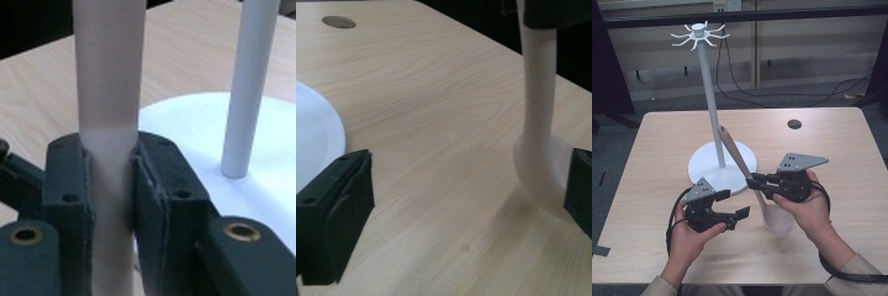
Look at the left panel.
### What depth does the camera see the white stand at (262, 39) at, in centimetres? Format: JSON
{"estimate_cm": 24.9}

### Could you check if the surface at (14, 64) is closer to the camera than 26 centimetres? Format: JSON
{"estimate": false}

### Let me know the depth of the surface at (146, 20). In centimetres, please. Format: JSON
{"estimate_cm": 57.0}

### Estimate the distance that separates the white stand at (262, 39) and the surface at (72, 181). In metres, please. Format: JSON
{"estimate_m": 0.199}

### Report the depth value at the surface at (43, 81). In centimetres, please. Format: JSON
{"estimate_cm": 45.1}

